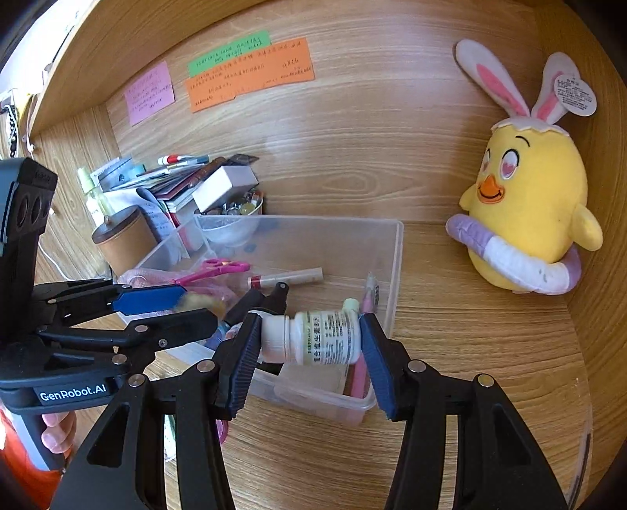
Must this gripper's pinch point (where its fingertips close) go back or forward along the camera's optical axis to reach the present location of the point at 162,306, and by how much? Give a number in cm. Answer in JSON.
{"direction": "forward", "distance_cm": 2.1}

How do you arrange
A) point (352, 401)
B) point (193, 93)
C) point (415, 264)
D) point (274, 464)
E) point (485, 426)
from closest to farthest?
point (485, 426) → point (352, 401) → point (274, 464) → point (415, 264) → point (193, 93)

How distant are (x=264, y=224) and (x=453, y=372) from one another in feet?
0.77

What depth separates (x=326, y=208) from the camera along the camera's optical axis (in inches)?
14.05

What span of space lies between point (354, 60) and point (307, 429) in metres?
0.37

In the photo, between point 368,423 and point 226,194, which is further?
point 226,194

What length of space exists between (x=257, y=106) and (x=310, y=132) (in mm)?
86

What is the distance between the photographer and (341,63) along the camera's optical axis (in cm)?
21.9

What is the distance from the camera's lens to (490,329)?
172 millimetres

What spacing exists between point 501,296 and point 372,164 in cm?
22.8

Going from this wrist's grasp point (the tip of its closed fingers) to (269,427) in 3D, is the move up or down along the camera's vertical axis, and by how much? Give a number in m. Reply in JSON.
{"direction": "down", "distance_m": 0.090}

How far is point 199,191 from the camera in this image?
31.1 centimetres

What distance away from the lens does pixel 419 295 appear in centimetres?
22.6

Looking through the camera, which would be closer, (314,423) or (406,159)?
(314,423)

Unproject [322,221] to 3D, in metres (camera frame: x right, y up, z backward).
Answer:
(0.013, 0.037, -0.228)

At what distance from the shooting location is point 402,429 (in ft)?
0.43

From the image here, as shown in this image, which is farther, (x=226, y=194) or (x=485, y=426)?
(x=226, y=194)

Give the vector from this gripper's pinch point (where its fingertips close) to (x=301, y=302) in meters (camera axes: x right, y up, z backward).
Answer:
(-0.009, -0.007, -0.118)

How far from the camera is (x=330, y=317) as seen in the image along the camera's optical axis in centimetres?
11.6

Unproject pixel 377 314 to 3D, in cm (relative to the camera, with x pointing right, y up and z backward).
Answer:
(6.2, -4.9, -20.9)

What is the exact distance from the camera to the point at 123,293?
0.13 metres

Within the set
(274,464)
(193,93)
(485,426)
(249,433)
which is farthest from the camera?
(193,93)

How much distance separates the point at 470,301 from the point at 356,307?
0.12 m

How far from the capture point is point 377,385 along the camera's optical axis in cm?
8.0

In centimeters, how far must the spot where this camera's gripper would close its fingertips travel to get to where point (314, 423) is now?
8.6

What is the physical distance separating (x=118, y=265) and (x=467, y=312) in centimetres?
43.5

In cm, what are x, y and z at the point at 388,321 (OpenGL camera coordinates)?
(4.4, -3.4, -12.7)
